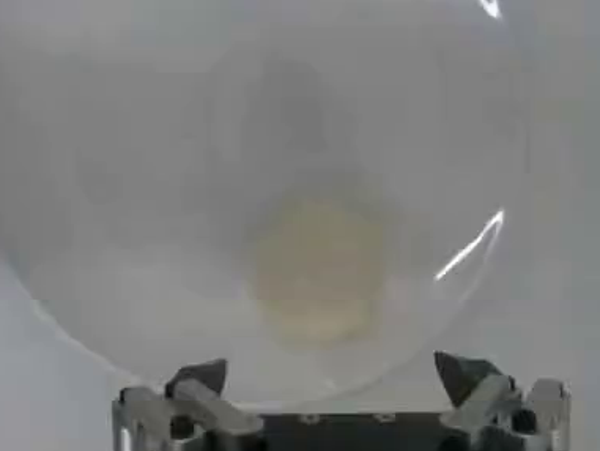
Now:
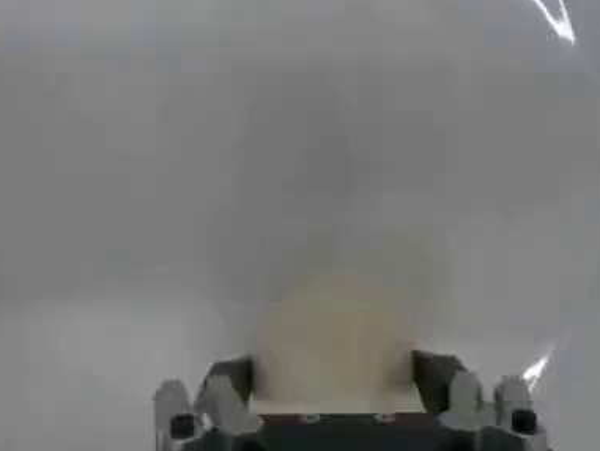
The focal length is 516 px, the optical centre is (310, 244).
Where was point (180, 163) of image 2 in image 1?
[202, 98]
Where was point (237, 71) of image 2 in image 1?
[246, 30]
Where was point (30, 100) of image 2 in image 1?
[91, 43]
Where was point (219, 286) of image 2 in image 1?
[230, 194]
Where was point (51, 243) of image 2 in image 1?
[104, 154]
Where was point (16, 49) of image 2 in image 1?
[82, 3]
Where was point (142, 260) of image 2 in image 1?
[173, 171]
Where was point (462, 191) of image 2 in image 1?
[414, 131]
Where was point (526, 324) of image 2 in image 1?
[462, 237]
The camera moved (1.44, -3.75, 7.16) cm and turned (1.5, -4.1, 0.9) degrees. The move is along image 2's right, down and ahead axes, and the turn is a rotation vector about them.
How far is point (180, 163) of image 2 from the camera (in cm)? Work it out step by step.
Match in image 1: (202, 98)
Lens distortion: small
With the camera's turn undone = (202, 98) rotated by (-1.5, 4.1, -0.9) degrees = (239, 116)
Disparity in x = 239 - 180 = 59 px
Pixels from centre = 239 - 310 = -71 px
Depth = (focal length × move right - pixels from centre × move ahead) / disparity = (516 × 1.44 - (-71) × 7.16) / 59 = (743.04 - (-508.36)) / 59 = 1251.4 / 59 = 21.2 cm
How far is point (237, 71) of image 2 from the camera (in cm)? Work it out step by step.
Match in image 1: (246, 30)
Lens distortion: small
With the camera's turn undone = (246, 30) rotated by (-1.5, 4.1, -0.9) degrees = (281, 48)
Disparity in x = 281 - 237 = 44 px
Pixels from centre = 281 - 310 = -29 px
Depth = (focal length × move right - pixels from centre × move ahead) / disparity = (516 × 1.44 - (-29) × 7.16) / 44 = (743.04 - (-207.64)) / 44 = 950.68 / 44 = 21.6 cm
